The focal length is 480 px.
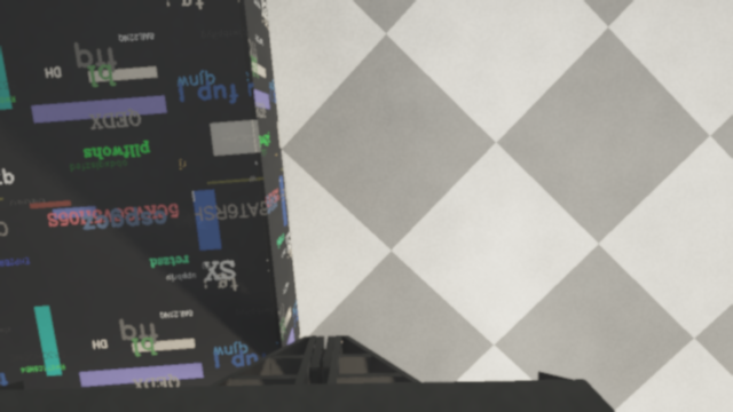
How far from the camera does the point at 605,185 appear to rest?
141mm

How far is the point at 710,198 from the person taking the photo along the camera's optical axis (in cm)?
14.2

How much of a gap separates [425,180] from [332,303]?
47 millimetres

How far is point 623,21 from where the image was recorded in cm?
13.4

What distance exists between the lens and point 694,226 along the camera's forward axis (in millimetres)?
143

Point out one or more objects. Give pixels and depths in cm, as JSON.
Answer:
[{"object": "book", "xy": [140, 193], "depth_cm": 11.1}]

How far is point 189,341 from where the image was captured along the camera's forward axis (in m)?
0.116

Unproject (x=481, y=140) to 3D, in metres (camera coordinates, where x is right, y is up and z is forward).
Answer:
(0.033, 0.019, 0.139)

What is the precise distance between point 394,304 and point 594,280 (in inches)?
2.40

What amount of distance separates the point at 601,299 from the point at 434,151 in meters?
0.069

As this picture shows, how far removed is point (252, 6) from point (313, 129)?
37mm

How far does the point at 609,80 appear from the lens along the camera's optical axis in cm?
13.7

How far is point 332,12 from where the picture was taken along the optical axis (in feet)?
0.437

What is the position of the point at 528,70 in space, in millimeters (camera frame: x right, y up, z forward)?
(46, 38, 136)

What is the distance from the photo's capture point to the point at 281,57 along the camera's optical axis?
13.5 centimetres
